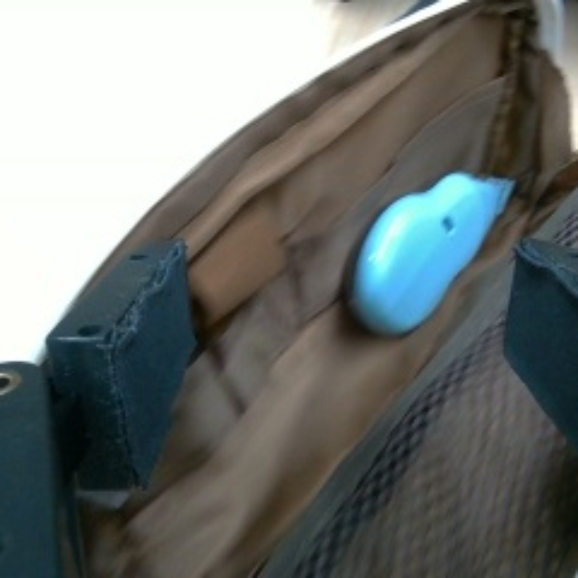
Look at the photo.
I'd like the real length of the teal correction-tape dispenser, please. 6.9 centimetres
